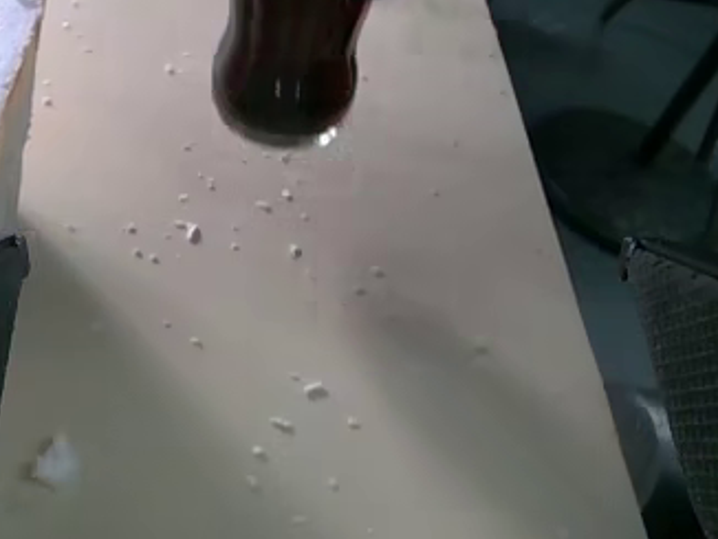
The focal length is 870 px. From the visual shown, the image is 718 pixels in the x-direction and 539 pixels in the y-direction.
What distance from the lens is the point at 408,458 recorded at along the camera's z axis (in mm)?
315

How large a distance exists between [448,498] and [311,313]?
85 mm

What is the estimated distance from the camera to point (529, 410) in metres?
0.345

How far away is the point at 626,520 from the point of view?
0.326 m

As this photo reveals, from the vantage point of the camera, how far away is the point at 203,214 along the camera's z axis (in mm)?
359

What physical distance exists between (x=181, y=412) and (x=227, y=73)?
0.396ft

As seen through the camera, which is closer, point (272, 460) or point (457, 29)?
point (272, 460)

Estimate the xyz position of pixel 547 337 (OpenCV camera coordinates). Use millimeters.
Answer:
(76, 27, 373)

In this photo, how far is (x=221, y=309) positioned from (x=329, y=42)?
4.32 inches

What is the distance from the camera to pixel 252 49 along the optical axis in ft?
0.959

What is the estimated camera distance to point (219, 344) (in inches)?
12.64

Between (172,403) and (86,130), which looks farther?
(86,130)

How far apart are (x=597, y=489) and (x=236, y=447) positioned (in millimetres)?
132

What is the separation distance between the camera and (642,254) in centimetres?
10.4

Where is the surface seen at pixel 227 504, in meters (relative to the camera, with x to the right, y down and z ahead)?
(-0.043, 0.076, 0.283)

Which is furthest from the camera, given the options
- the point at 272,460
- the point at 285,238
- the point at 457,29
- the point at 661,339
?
the point at 457,29

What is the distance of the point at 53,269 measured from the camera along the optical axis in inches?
12.56

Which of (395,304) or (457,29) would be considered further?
(457,29)

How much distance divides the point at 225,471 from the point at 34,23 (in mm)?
157

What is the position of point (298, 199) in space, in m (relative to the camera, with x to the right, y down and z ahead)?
(-0.027, -0.031, 0.382)

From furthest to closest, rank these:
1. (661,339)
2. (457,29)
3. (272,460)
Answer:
(457,29) > (272,460) > (661,339)

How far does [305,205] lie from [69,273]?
4.28 inches

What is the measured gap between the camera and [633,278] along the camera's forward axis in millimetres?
105
